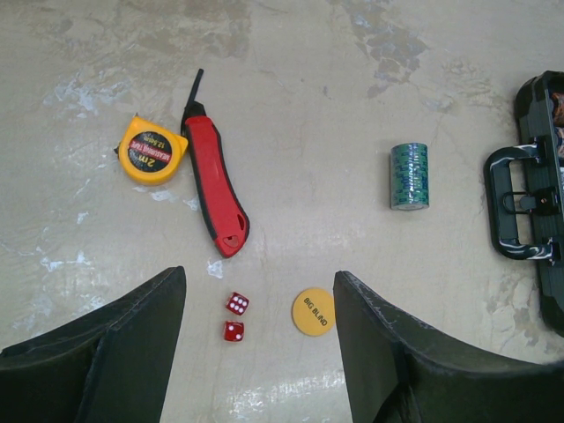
How far away does pixel 421,133 sit from the point where this was shot? Measure in mm.
~464 millimetres

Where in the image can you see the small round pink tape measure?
no small round pink tape measure visible

From this vantage point, how far off is the orange disc? Measure in mm.
~392 millimetres

Find the yellow tape measure. Give the pixel, then the depth in mm.
151,157, 355 millimetres

Q: distance between pixel 540,131 and pixel 73,33? Measure in mm.
~537 millimetres

